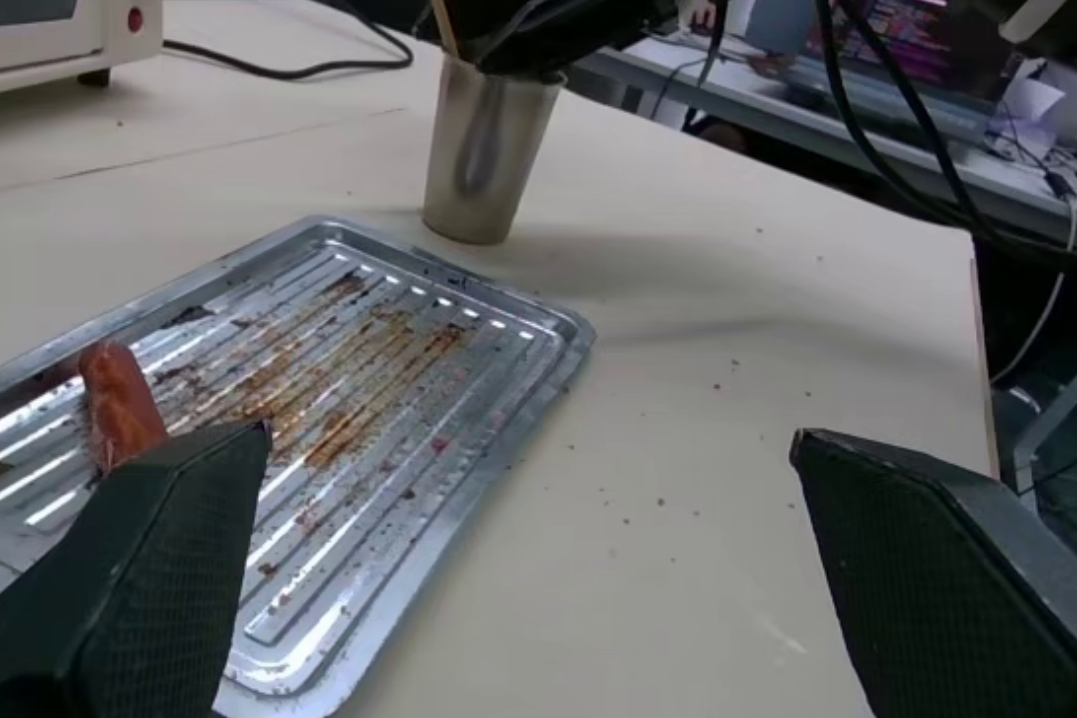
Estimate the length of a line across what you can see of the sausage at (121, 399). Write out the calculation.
Physical size ≈ 1.8 cm
Opposite edges: (87, 413), (151, 388)
Size in the image = √((151 - 87)² + (413 - 388)²) = 69 px
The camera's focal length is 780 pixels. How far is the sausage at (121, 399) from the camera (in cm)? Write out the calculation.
Depth = focal length · physical size / size in the image = 780 · 1.8 / 69 = 20.3 cm
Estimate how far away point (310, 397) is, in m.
0.26
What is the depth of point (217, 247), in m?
0.33
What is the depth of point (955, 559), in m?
0.07
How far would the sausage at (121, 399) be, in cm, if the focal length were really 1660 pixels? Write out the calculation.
Depth = focal length · physical size / size in the image = 1660 · 1.8 / 69 = 43.3 cm
